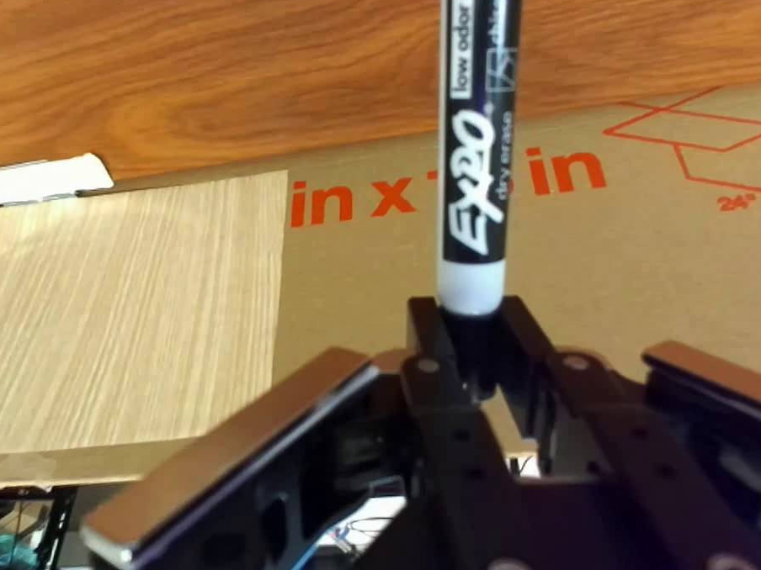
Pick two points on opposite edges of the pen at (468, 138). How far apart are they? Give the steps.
Real span ≈ 1.6 cm
Edge pixels: (439, 138), (512, 140)
Span in pixels = √((512 - 439)² + (140 - 138)²) = 73 px
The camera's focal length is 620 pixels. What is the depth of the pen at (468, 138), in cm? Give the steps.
Depth = focal length · real span / span in pixels = 620 · 1.6 / 73 = 13.6 cm
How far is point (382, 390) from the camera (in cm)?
12.0
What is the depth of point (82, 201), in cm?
36.8
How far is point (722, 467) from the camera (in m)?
0.108
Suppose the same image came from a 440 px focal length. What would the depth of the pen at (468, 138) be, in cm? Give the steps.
Depth = focal length · real span / span in pixels = 440 · 1.6 / 73 = 9.6 cm
